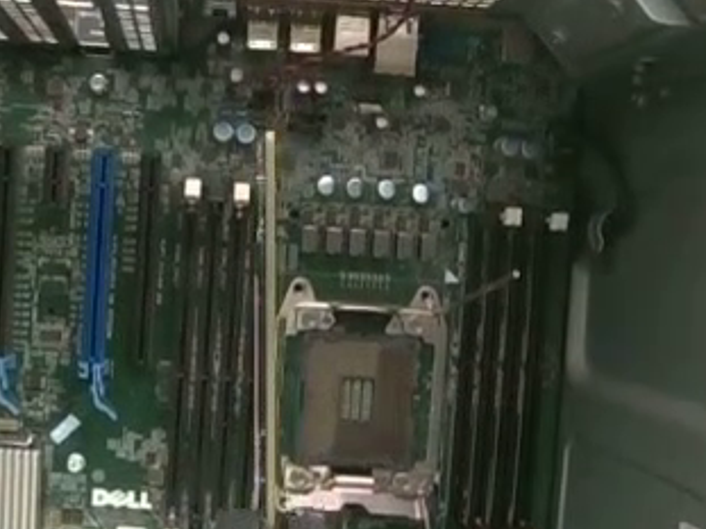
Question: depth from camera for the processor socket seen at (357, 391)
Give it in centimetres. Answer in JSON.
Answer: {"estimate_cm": 39.9}

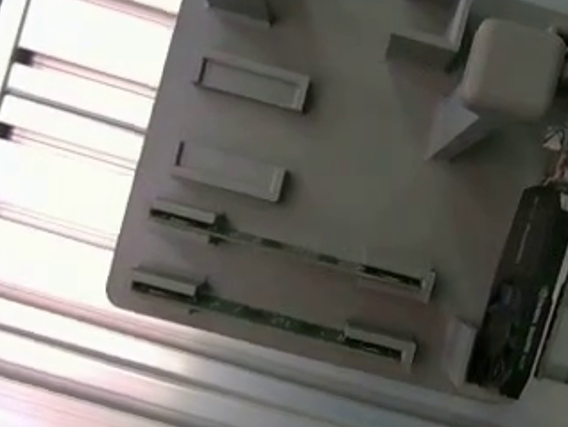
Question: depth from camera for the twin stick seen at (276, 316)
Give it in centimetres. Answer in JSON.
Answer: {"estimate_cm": 35.7}

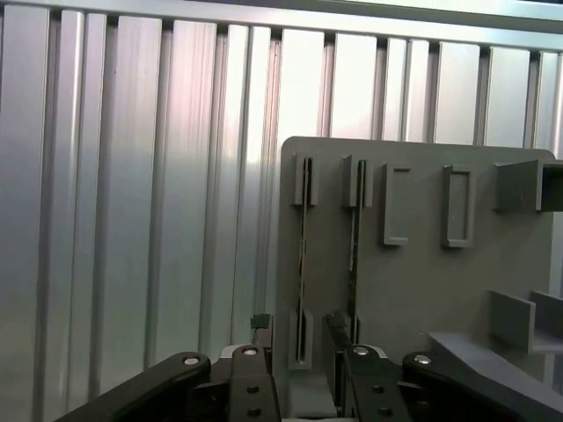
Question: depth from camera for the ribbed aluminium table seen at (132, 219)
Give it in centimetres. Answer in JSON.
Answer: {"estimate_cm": 25.4}

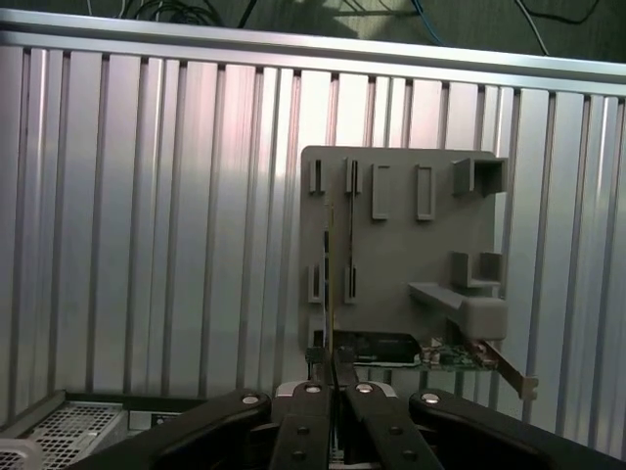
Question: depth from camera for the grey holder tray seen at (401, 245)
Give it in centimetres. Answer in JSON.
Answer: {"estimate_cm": 39.9}

